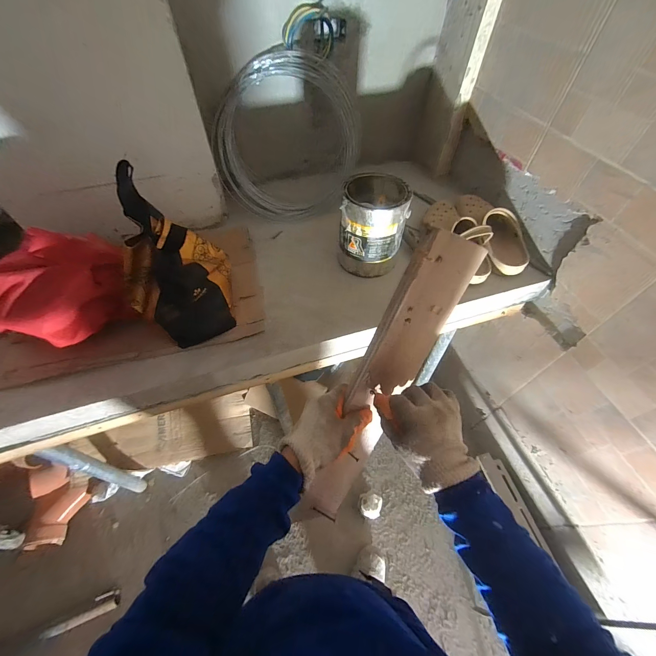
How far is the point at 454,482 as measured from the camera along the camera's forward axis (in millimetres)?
340

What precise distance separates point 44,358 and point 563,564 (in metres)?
1.614

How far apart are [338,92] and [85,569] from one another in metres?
1.872

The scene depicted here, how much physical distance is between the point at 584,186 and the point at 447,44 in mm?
602

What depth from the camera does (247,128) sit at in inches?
36.42

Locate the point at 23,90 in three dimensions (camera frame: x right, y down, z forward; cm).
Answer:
(-60.7, -47.4, 60.1)

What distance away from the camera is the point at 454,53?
2.841 feet

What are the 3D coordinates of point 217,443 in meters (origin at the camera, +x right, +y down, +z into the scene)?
(-0.481, 0.506, 1.319)

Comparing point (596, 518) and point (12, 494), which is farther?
point (12, 494)

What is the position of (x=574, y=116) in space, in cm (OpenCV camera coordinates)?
(53.3, -45.9, 65.3)

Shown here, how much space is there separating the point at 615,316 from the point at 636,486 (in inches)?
16.62

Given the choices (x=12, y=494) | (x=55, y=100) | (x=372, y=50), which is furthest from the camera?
(x=12, y=494)

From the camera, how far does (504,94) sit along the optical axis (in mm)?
792

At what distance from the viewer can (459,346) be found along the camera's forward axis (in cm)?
125.6

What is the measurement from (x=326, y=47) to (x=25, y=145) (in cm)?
78.9

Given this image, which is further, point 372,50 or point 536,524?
point 536,524

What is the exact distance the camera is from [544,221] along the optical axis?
0.803 metres

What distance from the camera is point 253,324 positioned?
71.6 cm

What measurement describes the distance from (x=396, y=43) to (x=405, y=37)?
0.097ft

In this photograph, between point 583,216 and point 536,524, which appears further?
point 536,524

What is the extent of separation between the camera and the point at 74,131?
66.9 centimetres

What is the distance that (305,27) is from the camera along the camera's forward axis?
780 mm

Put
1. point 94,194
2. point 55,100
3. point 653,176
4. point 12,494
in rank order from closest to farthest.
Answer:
point 653,176 < point 55,100 < point 94,194 < point 12,494
